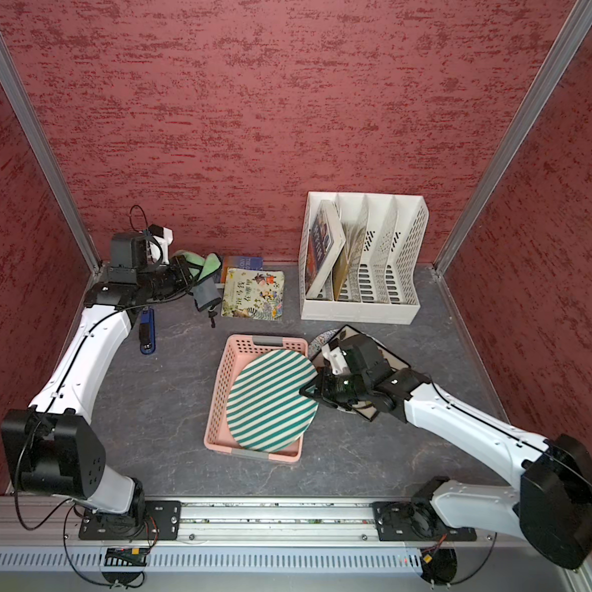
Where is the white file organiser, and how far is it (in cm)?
(361, 257), 104.7 cm
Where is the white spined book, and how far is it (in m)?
(328, 241), 0.951 m
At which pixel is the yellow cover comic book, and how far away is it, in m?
(348, 260), 0.921 m
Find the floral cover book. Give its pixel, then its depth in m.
(248, 293), 1.130 m
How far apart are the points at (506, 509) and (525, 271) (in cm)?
62.8
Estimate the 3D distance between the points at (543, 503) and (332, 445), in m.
0.482
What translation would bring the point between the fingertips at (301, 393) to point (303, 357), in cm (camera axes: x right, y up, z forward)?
1.0, 7.3, 4.8
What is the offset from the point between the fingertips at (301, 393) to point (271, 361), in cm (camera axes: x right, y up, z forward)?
-6.4, 5.4, 10.0
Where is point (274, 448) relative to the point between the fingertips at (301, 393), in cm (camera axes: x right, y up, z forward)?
-6.5, -10.5, -5.2
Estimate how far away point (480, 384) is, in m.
0.985
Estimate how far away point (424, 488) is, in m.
0.689
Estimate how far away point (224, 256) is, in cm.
124.1
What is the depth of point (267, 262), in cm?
126.7
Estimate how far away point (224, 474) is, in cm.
81.5
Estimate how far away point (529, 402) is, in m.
0.879
